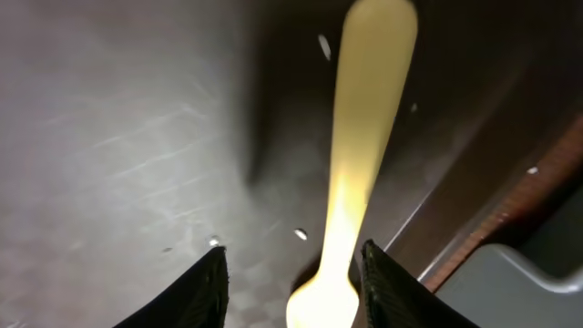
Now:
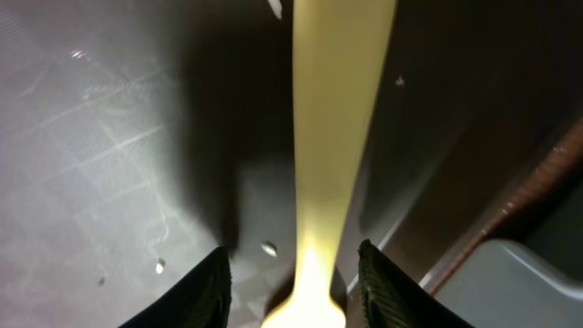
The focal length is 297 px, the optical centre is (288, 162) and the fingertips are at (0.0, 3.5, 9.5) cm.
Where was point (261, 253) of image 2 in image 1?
[294, 237]
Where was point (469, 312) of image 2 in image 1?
[466, 306]
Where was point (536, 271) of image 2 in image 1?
[527, 274]
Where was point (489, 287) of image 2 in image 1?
[485, 284]
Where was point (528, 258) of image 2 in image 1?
[522, 262]
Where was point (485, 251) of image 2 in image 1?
[482, 254]
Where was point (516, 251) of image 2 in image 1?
[511, 255]
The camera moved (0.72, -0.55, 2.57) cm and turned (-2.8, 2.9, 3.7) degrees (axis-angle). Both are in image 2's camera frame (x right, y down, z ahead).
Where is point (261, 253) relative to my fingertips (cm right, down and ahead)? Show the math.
Same point in image 1: (294, 237)
Lens distortion: small
Without the rotation = (294, 237) rotated by (2.8, -2.9, -3.7) degrees = (283, 222)
Parallax in y = 222 - 253 = -31 px
Pixels from centre = 222 - 162 = 60 px
Depth = (focal length * move down - pixels from centre * move ahead) / parallax = (297 * (-0.55) - 60 * 2.57) / (-31) = (-163.35 - 154.2) / (-31) = -317.55 / (-31) = 10.2 cm
Right of the camera = (x - centre x) * depth / focal length = (261 - 288) * 10.2 / 297 = -0.9 cm
Down from the camera = (y - centre y) * depth / focal length = (253 - 162) * 10.2 / 297 = 3.1 cm
Offset = (right, down, depth) - fingertips = (-0.9, 3.1, 10.2) - (0.0, 3.5, 9.5) = (-0.9, -0.4, 0.7) cm
Would closing now pinch that exact spot? maybe
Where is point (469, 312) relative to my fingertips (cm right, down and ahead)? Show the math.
Same point in image 1: (466, 306)
Lens distortion: small
Without the rotation = (466, 306) rotated by (2.8, -2.9, -3.7) degrees = (451, 274)
Parallax in y = 274 - 312 = -38 px
Pixels from centre = 274 - 162 = 112 px
Depth = (focal length * move down - pixels from centre * move ahead) / parallax = (297 * (-0.55) - 112 * 2.57) / (-38) = (-163.35 - 287.84) / (-38) = -451.19 / (-38) = 11.9 cm
Right of the camera: about 7.4 cm
Down from the camera: about 6.1 cm
Offset = (right, down, depth) - fingertips = (7.4, 6.1, 11.9) - (0.0, 3.5, 9.5) = (7.4, 2.6, 2.4) cm
Would closing now pinch that exact spot? no
